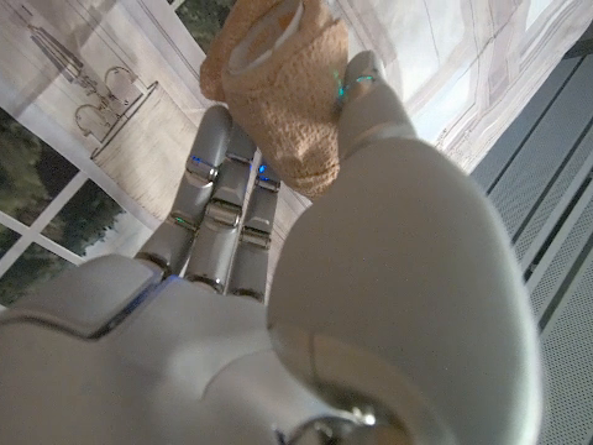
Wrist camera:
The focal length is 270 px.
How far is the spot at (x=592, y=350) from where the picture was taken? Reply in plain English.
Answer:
The depth of the spot at (x=592, y=350) is 93.9 cm.
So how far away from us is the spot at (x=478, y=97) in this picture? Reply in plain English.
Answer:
The spot at (x=478, y=97) appears at a camera distance of 57.8 cm.
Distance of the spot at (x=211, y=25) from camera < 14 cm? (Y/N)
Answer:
N.
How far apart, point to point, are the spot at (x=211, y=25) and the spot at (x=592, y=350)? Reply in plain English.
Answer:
Between the spot at (x=211, y=25) and the spot at (x=592, y=350), the distance is 130.4 cm.
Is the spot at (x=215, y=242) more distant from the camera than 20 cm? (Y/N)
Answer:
N.
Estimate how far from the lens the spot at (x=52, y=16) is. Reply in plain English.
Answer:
Looking through the camera, the spot at (x=52, y=16) is about 24.2 cm away.
